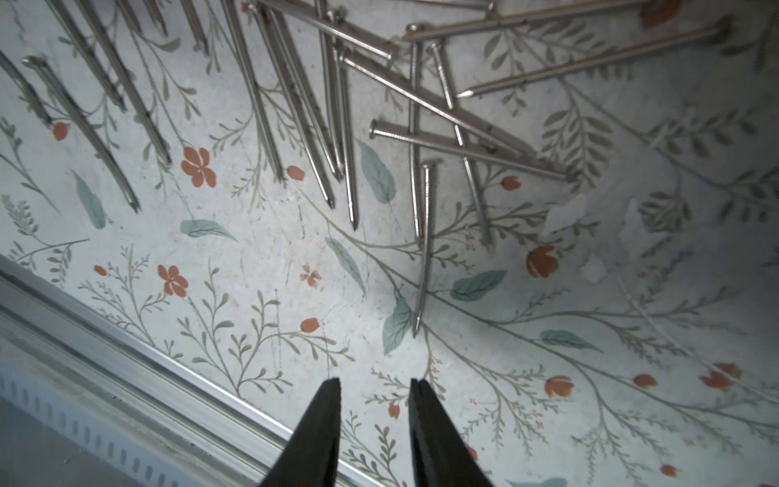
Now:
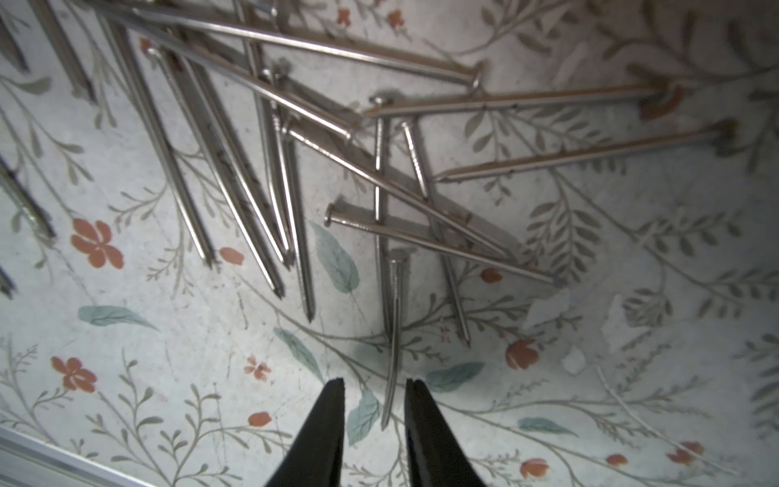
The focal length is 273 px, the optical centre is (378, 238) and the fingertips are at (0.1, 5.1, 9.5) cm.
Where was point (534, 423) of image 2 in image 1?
[557, 335]
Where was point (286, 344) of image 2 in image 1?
[334, 252]
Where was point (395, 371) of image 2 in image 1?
[426, 279]
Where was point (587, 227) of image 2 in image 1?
[598, 132]
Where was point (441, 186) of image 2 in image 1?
[464, 102]
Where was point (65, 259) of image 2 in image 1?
[176, 181]
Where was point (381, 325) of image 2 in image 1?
[414, 233]
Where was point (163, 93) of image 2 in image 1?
[254, 41]
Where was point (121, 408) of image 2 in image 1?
[204, 312]
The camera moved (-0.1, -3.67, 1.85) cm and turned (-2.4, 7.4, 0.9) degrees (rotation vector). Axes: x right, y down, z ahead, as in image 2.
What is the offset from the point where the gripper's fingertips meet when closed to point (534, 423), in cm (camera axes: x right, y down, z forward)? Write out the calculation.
Same point in image 1: (557, 335)
Lens distortion: small
Corrected for the turn = (557, 335) rotated by (2.4, -7.4, -0.9) degrees = (510, 314)
Parallax in y = 314 - 423 = -109 px
Pixels from centre = 314 - 238 = 76 px
Depth = (focal length * move down - pixels from centre * move ahead) / parallax = (273 * (-3.67) - 76 * 1.85) / (-109) = (-1001.91 - 140.6) / (-109) = -1142.51 / (-109) = 10.5 cm
Right of the camera: about 6.0 cm
Down from the camera: about 6.6 cm
Offset = (right, down, depth) - fingertips = (6.0, 6.6, 10.5) - (0.1, 5.1, 9.5) = (5.9, 1.5, 1.0) cm
Would the fingertips close on that exact spot? no
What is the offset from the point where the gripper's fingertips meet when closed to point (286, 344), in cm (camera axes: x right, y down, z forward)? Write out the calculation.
Same point in image 1: (334, 252)
Lens distortion: small
Corrected for the turn = (334, 252) rotated by (2.4, -7.4, -0.9) degrees = (297, 242)
Parallax in y = 242 - 344 = -102 px
Pixels from centre = 242 - 238 = 4 px
Depth = (focal length * move down - pixels from centre * move ahead) / parallax = (273 * (-3.67) - 4 * 1.85) / (-102) = (-1001.91 - 7.4) / (-102) = -1009.31 / (-102) = 9.9 cm
Right of the camera: about -3.3 cm
Down from the camera: about 3.6 cm
Offset = (right, down, depth) - fingertips = (-3.3, 3.6, 9.9) - (0.1, 5.1, 9.5) = (-3.4, -1.5, 0.4) cm
Would the fingertips close on that exact spot? maybe
